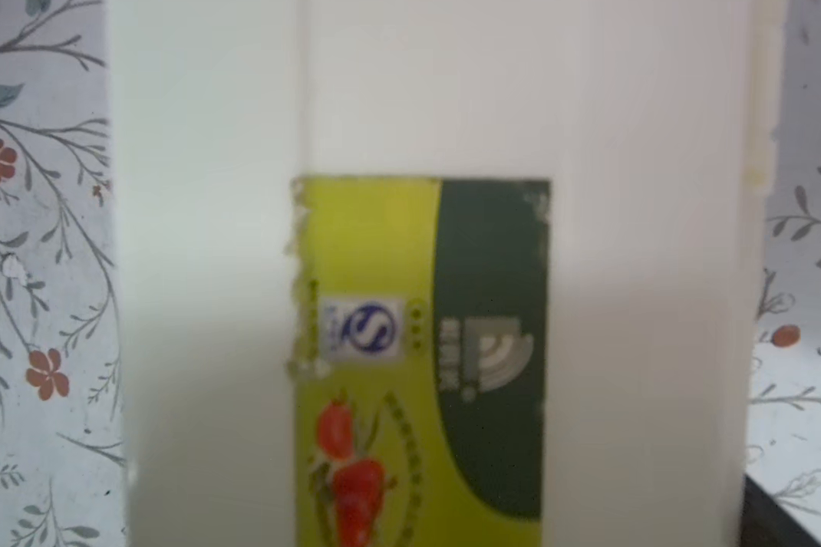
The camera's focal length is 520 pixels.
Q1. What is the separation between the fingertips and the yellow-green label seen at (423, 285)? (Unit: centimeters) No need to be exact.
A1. 6 cm

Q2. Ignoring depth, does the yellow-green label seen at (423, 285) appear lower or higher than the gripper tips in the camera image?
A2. higher

